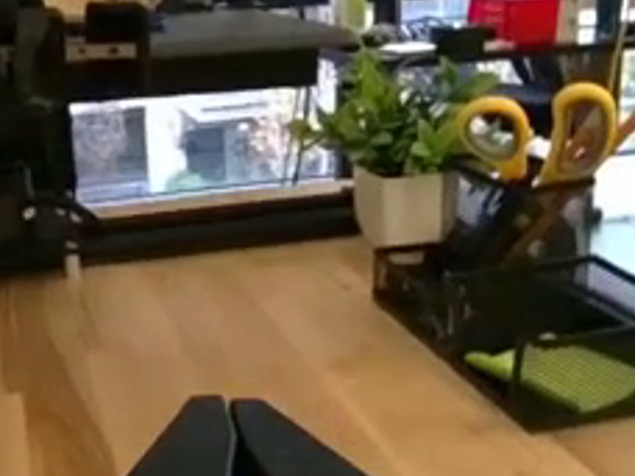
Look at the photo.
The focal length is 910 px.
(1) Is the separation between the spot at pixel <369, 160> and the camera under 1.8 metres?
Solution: Yes.
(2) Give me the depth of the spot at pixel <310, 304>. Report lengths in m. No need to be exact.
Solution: It's 0.67 metres away.
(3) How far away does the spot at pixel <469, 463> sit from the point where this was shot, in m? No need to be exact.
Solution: That's 0.47 metres.
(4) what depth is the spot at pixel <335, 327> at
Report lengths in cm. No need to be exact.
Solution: 63 centimetres.
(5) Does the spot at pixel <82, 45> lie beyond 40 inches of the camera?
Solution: No.
